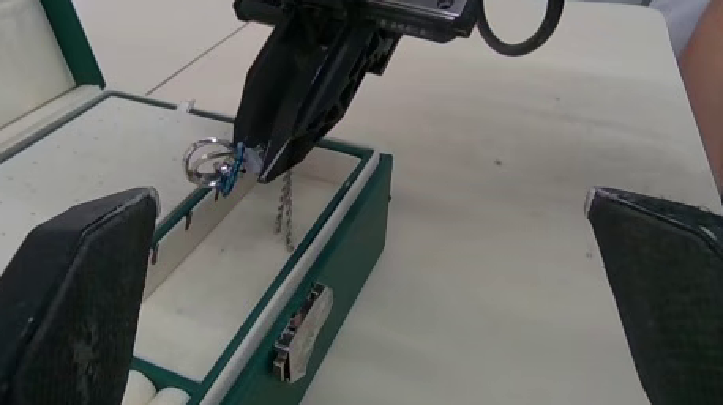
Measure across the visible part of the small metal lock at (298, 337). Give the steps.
True size ≈ 3.5 cm
Endpoints: (281, 380), (320, 283)
Size in pixels = sqrt((320 - 281)^2 + (380 - 283)^2) = 105 px
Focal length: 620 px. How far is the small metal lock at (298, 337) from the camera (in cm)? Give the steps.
Depth = focal length * true size / size in pixels = 620 * 3.5 / 105 = 20.7 cm
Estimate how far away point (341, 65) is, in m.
0.234
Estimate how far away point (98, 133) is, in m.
0.299
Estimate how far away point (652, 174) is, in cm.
37.7
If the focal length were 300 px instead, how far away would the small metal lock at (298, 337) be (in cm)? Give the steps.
Depth = focal length * true size / size in pixels = 300 * 3.5 / 105 = 10.0 cm
